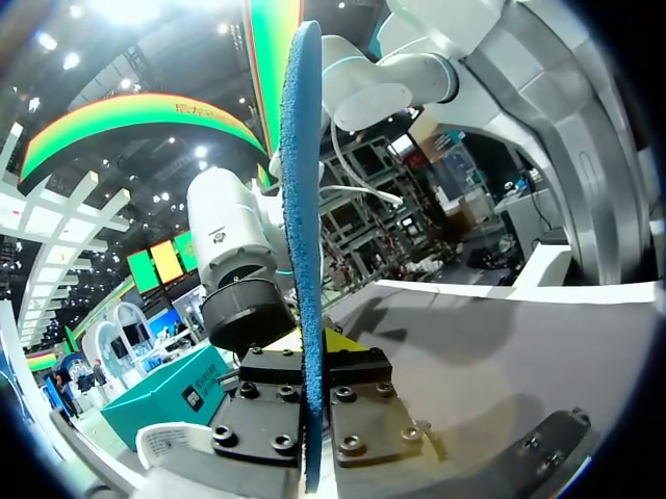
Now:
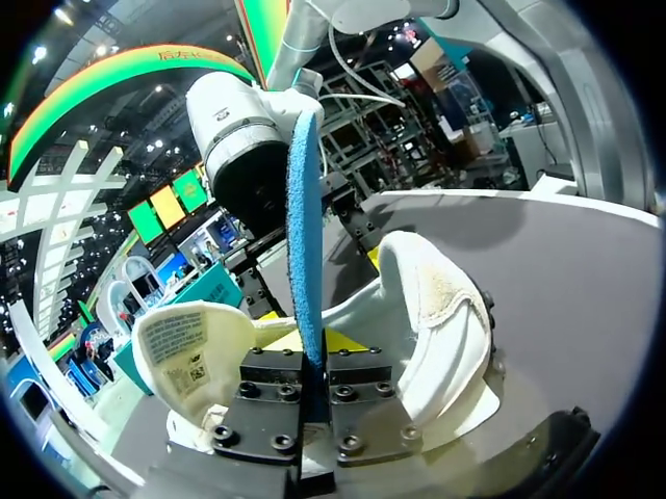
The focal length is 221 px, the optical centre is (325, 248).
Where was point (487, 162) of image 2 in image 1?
[483, 232]
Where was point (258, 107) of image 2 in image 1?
[255, 226]
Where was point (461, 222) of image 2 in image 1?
[452, 331]
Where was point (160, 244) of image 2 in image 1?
[155, 296]
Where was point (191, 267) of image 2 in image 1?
[184, 327]
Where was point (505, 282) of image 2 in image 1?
[484, 401]
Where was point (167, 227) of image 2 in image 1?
[163, 281]
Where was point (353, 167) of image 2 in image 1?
[351, 247]
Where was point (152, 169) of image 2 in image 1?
[156, 220]
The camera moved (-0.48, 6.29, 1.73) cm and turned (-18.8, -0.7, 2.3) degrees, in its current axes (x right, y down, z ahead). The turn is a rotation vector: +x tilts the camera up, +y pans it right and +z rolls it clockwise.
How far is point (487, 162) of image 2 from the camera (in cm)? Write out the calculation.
Match in image 1: (483, 232)
Lens distortion: too large to triangulate
Depth by eye ≈ 196.7 cm
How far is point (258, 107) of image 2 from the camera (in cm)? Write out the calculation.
Match in image 1: (255, 226)
Lens distortion: too large to triangulate
Depth by eye ≈ 20.1 cm
